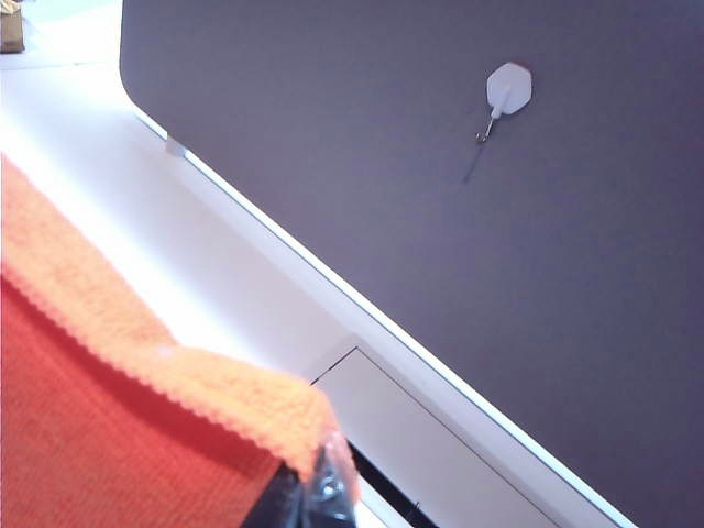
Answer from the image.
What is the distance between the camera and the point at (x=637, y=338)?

About 351 mm.

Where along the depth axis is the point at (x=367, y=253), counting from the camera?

About 467 mm.

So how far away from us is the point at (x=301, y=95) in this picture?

About 441 mm.

